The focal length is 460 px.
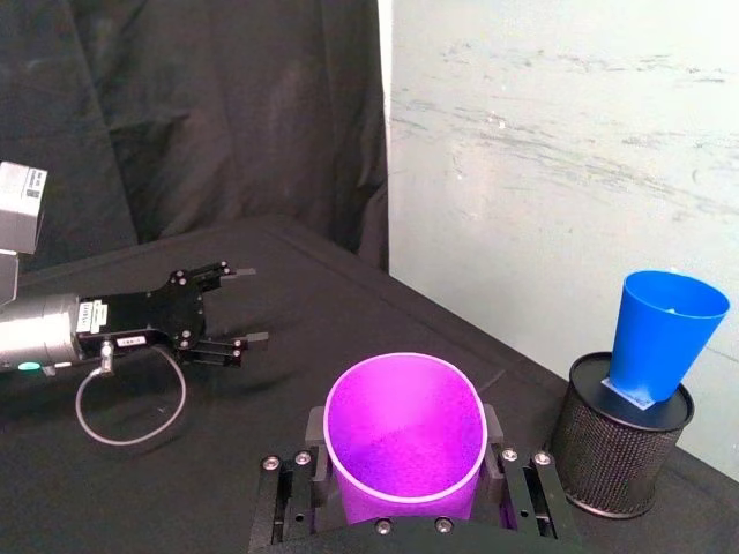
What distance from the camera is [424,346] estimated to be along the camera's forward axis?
0.537m

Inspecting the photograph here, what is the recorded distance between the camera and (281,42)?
0.784 metres

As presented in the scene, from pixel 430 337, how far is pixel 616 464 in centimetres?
25.8

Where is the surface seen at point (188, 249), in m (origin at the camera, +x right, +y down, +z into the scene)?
(-0.302, -0.047, 0.764)

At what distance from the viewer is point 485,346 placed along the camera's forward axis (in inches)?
21.04

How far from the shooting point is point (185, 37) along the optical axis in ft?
2.309

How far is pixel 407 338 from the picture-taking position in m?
0.551

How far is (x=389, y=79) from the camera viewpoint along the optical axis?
3.132 ft

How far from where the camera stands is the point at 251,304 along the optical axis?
61.9cm

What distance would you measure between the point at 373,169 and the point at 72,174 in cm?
57.8

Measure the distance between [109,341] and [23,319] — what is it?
0.199 feet

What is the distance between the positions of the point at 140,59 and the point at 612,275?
787mm

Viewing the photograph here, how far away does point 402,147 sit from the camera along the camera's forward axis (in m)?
0.993

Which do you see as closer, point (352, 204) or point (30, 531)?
point (30, 531)

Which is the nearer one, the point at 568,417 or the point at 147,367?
the point at 568,417

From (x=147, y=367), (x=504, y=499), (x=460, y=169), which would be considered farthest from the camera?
(x=460, y=169)

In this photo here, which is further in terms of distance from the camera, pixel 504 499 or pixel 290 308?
pixel 290 308

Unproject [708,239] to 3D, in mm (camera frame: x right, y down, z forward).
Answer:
(427, -48, 566)

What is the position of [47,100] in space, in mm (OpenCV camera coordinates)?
(-453, -251, 637)

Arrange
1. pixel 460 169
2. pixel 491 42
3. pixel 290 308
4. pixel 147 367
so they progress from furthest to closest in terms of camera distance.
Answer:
pixel 460 169, pixel 491 42, pixel 290 308, pixel 147 367

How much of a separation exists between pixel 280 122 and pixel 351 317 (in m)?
0.447

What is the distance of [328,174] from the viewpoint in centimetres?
95.2

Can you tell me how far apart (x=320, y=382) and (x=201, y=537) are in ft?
0.605
